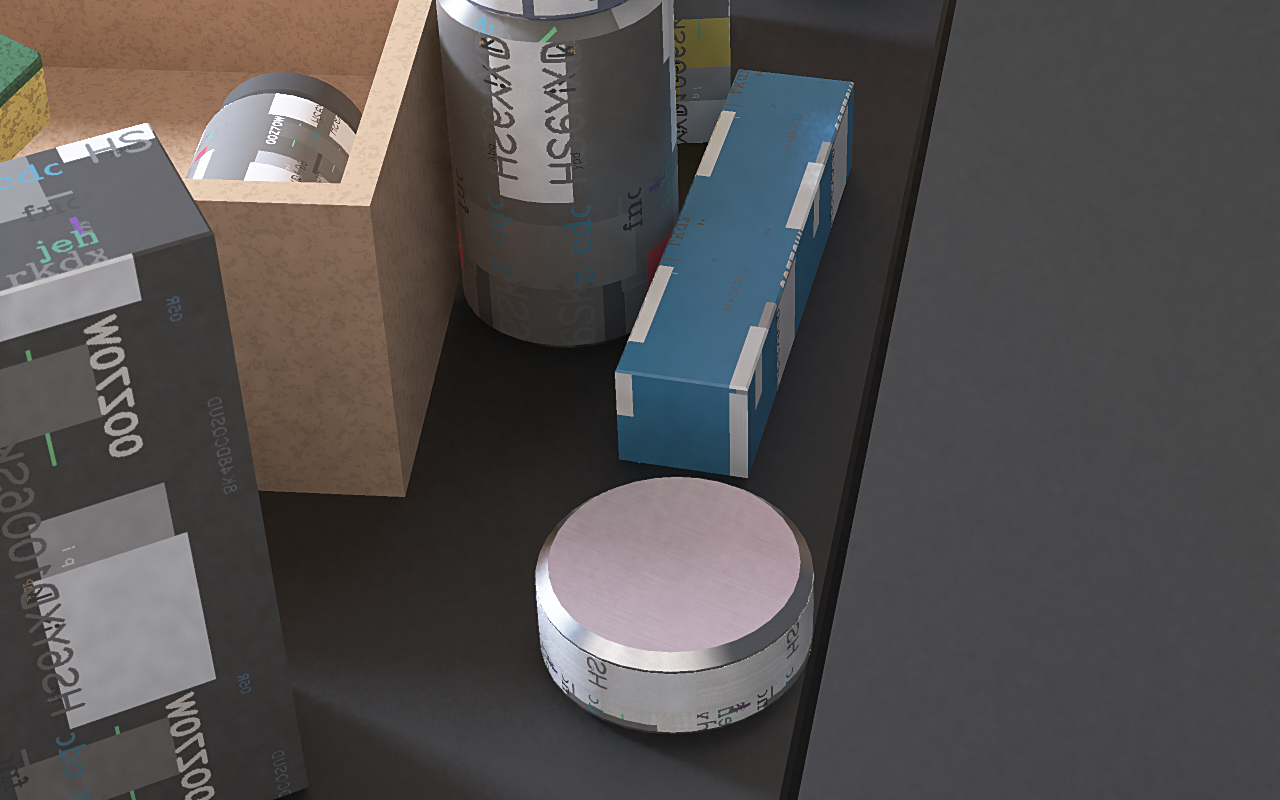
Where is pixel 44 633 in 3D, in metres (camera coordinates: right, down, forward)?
(-0.159, 0.062, 0.691)

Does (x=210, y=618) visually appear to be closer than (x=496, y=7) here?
Yes

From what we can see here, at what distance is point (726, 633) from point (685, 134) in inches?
12.04

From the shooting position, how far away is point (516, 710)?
79.2 centimetres

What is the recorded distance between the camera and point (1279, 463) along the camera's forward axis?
1905 millimetres

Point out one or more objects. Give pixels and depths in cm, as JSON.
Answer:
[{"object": "can", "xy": [675, 605], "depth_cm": 77.5}]

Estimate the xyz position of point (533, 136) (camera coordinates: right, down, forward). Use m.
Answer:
(-0.035, -0.087, 0.861)

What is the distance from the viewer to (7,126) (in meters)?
0.923

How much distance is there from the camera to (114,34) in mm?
1060

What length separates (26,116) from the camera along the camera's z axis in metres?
0.932

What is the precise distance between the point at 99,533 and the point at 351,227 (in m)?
0.157

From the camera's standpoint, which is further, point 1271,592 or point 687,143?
point 1271,592

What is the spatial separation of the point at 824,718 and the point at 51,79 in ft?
2.719

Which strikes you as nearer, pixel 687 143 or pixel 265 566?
pixel 265 566

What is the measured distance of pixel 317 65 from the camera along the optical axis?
106.0cm

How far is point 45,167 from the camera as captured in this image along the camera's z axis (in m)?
0.662

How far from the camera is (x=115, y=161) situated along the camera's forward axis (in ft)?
2.174

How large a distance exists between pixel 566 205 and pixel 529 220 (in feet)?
0.049
